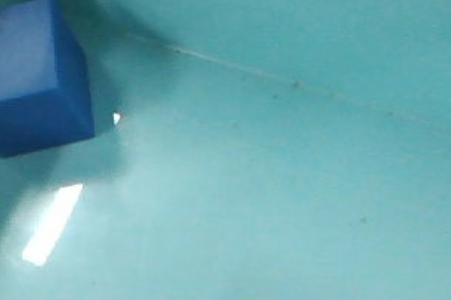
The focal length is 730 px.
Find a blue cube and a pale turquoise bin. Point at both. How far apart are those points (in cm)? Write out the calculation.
Blue cube: pixel (19, 62), depth ≈ 23.4 cm
Pale turquoise bin: pixel (380, 164), depth ≈ 24.3 cm
Offset in the image plane ≈ 12.1 cm
Depth offset = 24.3 − 23.4 = 0.9 cm
Straight-line distance = √(offset in the image plane² + depth offset²) = √(12.1² + 0.9²) = 12.1 cm
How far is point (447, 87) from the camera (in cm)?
22.2
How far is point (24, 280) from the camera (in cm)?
25.2
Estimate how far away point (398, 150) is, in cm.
24.4
